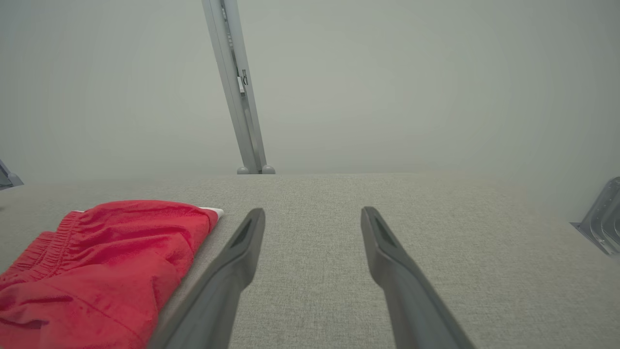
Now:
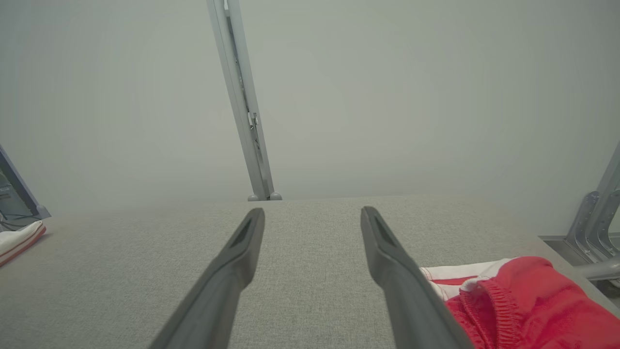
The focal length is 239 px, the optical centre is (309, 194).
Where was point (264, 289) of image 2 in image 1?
[242, 291]
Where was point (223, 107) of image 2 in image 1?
[206, 63]
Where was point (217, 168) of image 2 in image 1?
[203, 137]
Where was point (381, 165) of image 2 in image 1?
[388, 138]
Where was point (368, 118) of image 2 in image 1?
[377, 82]
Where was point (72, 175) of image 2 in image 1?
[44, 142]
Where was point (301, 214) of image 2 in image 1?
[294, 193]
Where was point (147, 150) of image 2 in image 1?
[122, 115]
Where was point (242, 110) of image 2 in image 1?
[231, 72]
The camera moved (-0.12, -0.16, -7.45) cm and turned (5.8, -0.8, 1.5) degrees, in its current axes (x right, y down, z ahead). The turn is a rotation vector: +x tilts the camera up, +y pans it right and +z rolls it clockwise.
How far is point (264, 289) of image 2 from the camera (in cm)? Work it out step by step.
In image 1: (242, 291)
Lens distortion: small
With the camera's turn undone = (242, 291) rotated by (-5.8, 0.8, -1.5) degrees = (245, 322)
Disparity in y = 322 − 289 = 33 px
Pixels from centre = 322 − 194 = 128 px
Depth = (focal length × move down − pixels from centre × move ahead) ÷ disparity = (239 × (-0.16) − 128 × (-7.45)) ÷ 33 = (-38.24 − (-953.6)) ÷ 33 = 915.36 ÷ 33 = 27.7 cm
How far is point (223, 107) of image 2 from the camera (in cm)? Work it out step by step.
In image 1: (206, 63)
Lens distortion: small
With the camera's turn undone = (206, 63) rotated by (-5.8, 0.8, -1.5) degrees = (212, 96)
Disparity in x = 212 − 223 = -11 px
Pixels from centre = 212 − 309 = -97 px
Depth = (focal length × move right − pixels from centre × move ahead) ÷ disparity = (239 × (-0.12) − (-97) × (-7.45)) ÷ (-11) = (-28.68 − 722.65) ÷ (-11) = -751.33 ÷ (-11) = 68.3 cm
